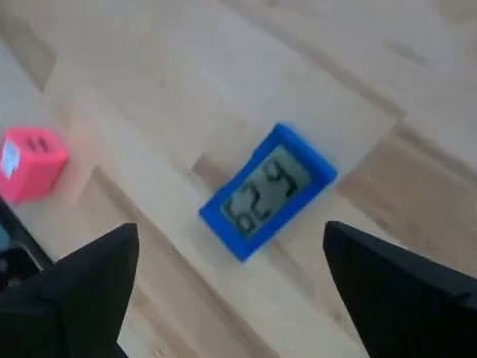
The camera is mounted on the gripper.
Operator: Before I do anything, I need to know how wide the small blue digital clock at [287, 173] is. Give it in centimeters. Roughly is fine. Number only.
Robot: 3
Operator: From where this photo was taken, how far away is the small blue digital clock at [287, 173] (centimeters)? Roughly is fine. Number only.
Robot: 15
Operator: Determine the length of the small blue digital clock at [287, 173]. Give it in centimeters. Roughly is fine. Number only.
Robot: 6
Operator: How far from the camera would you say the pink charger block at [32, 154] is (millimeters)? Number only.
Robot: 204
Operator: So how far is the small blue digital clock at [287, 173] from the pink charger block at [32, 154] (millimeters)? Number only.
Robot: 159
